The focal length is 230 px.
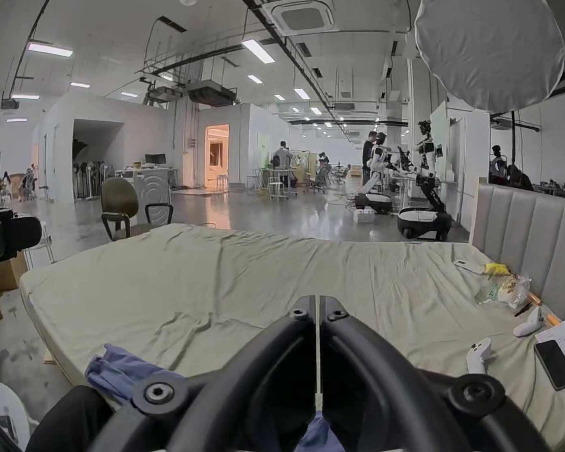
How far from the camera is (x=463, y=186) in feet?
8.931

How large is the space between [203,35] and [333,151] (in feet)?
19.681

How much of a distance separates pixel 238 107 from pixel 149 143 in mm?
3401

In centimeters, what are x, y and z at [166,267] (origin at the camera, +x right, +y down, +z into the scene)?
(-48.4, 17.7, 88.2)

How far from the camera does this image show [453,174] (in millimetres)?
2972

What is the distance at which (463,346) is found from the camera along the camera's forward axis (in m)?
0.387

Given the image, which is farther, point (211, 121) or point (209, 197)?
point (211, 121)

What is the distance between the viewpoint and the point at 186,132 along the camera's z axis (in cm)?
744.4

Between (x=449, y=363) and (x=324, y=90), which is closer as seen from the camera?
(x=449, y=363)

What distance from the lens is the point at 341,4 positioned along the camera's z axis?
381.1cm

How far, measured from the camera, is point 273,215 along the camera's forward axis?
428.8 centimetres

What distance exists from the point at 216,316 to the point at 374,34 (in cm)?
786.8

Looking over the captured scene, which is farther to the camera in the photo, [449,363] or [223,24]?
[223,24]

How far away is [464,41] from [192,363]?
5.385 feet

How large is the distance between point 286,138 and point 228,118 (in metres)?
2.231

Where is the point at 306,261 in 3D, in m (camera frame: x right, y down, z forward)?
(0.101, 0.151, 0.970)

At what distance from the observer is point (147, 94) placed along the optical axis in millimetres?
6301

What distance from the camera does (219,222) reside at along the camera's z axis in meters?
3.811

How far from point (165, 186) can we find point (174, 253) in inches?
87.76

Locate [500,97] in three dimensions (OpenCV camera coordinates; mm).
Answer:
(1141, -664, 685)

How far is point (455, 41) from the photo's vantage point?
0.655m

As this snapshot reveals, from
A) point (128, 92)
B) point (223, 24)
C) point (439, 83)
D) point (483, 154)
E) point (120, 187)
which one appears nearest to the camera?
point (120, 187)

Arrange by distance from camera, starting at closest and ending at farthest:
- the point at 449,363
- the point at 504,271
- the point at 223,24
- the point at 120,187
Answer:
the point at 449,363 → the point at 504,271 → the point at 120,187 → the point at 223,24
